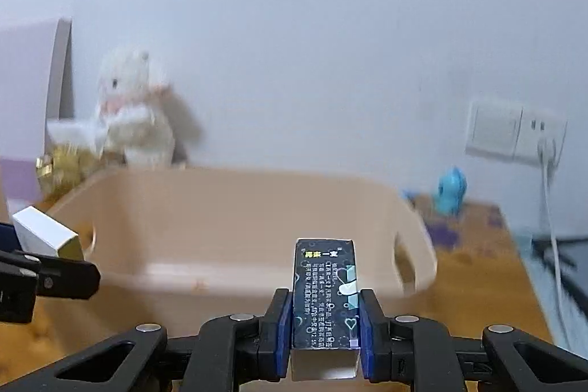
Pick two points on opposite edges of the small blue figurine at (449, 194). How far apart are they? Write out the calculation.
True size ≈ 7.7 cm
Opposite edges: (442, 215), (458, 168)
Size in the image = √((458 − 442)² + (215 − 168)²) = 50 px
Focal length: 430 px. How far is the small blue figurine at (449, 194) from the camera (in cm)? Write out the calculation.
Distance from the camera = focal length × true size / size in the image = 430 × 7.7 / 50 = 66.2 cm
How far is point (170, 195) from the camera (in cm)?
42.1
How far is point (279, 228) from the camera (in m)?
0.440
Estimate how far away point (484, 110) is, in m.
0.654
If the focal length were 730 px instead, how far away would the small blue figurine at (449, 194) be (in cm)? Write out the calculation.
Distance from the camera = focal length × true size / size in the image = 730 × 7.7 / 50 = 112.4 cm
